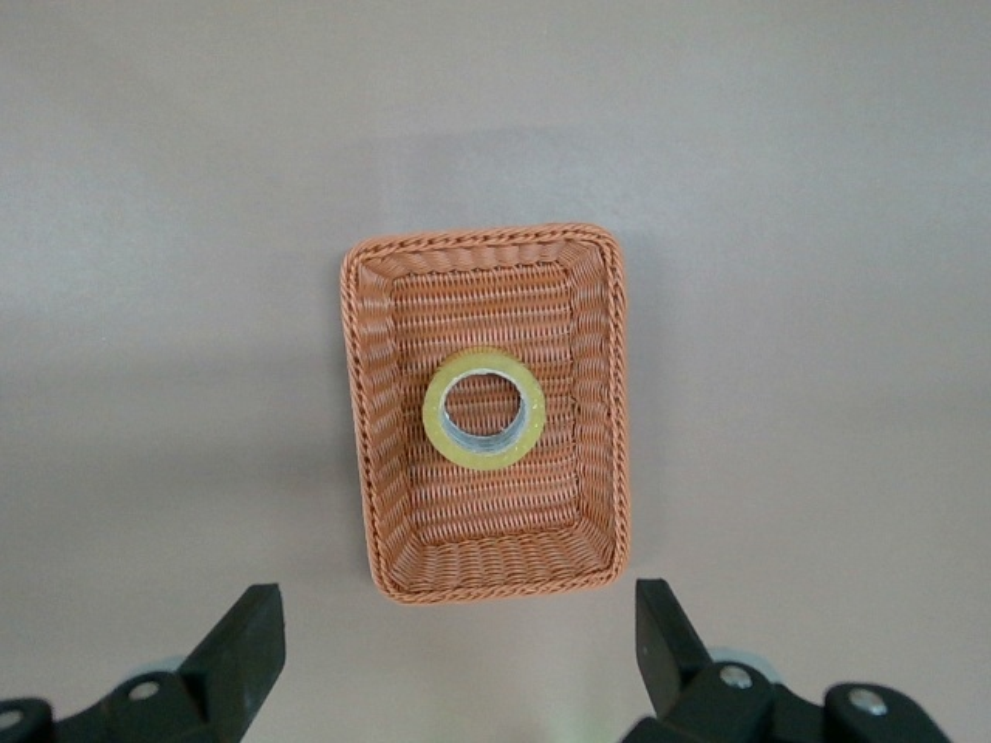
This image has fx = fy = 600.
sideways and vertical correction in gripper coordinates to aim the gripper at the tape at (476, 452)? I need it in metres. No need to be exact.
left 0.01 / down 0.06
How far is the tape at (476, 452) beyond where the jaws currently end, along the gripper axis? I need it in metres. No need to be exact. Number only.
0.39
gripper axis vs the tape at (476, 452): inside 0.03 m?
nope
